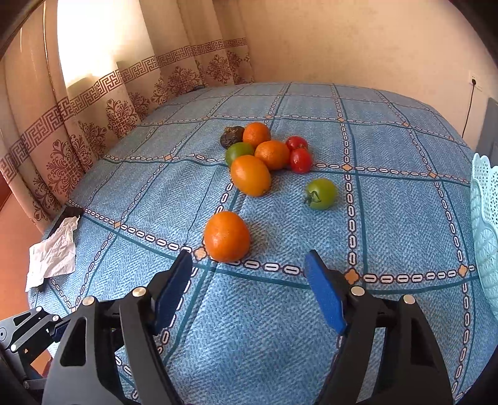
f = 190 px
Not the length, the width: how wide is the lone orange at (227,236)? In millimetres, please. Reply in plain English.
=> The true width of the lone orange at (227,236) is 37 mm.
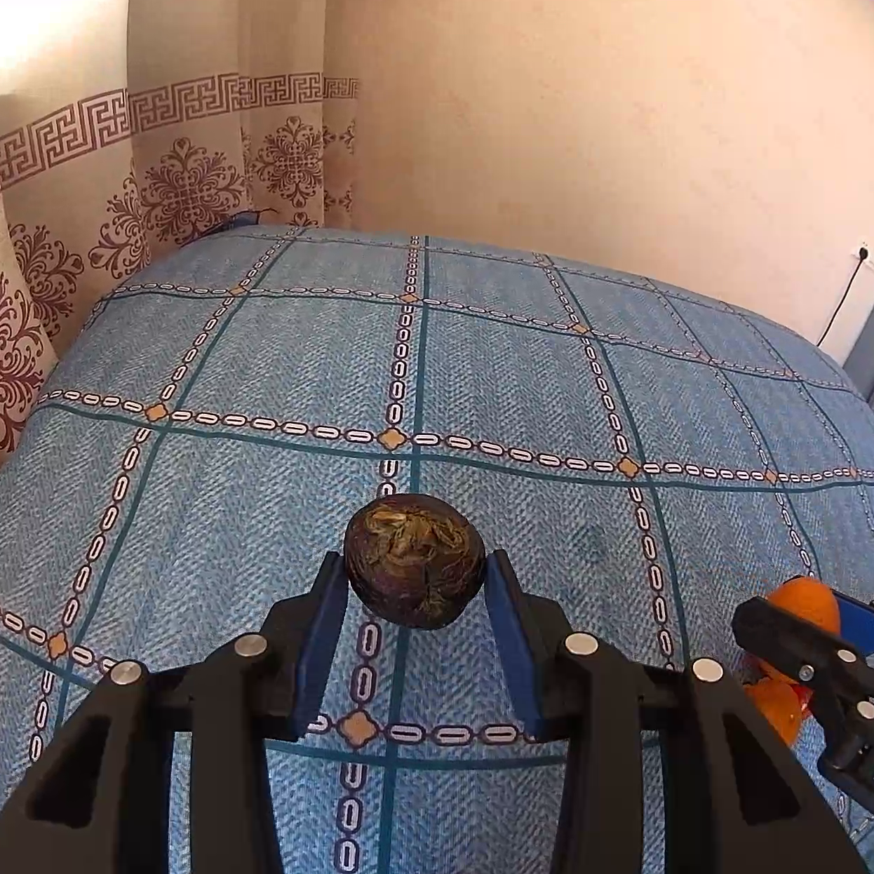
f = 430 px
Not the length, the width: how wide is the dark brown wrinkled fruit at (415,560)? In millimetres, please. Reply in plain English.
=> The true width of the dark brown wrinkled fruit at (415,560) is 39 mm.
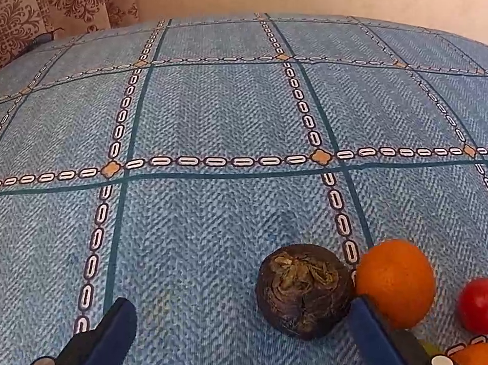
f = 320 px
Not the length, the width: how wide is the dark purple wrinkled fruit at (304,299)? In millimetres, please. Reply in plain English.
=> The true width of the dark purple wrinkled fruit at (304,299) is 38 mm.
